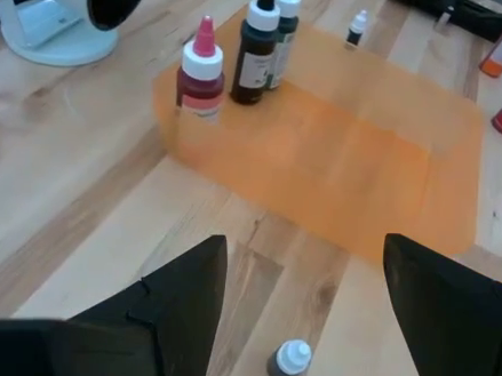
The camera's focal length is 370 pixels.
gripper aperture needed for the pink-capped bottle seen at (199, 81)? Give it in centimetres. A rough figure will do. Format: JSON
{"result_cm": 3}
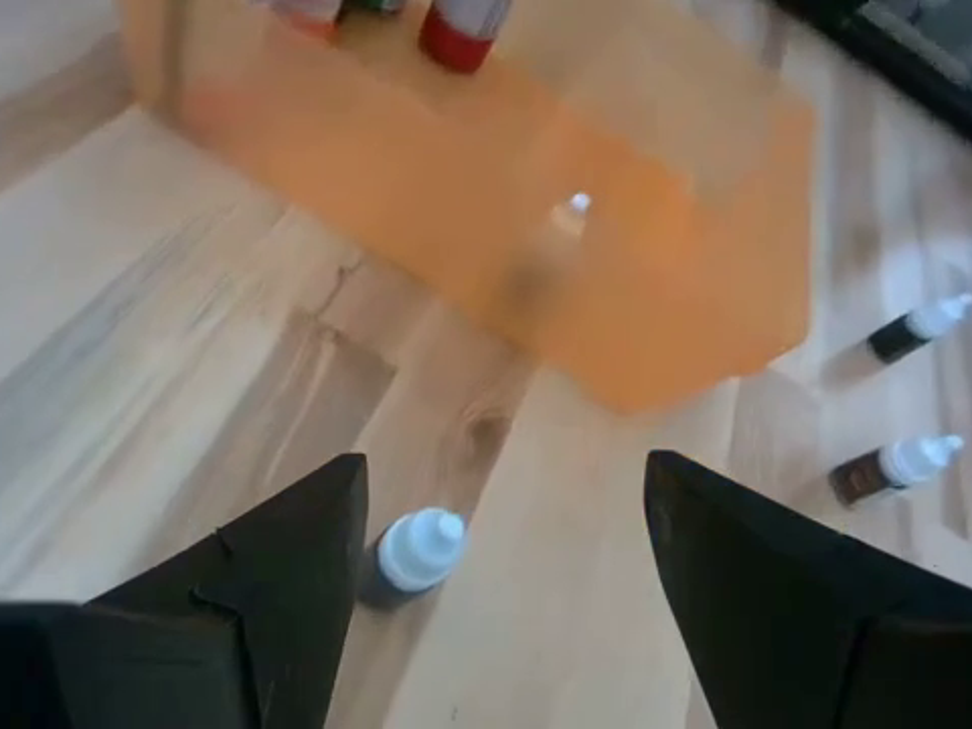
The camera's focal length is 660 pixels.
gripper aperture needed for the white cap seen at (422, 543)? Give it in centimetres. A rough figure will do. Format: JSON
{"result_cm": 2}
